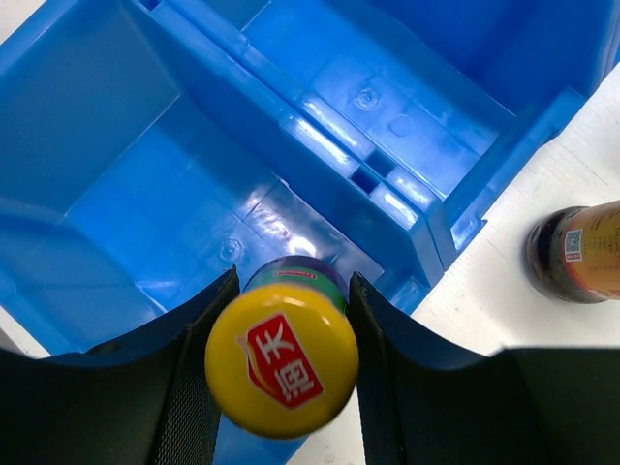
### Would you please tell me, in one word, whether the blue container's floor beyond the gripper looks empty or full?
Empty

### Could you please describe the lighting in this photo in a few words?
Bright, with some shiny reflections

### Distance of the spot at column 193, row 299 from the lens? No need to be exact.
Approx. 11 centimetres

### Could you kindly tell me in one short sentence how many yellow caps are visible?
There is one yellow cap visible.

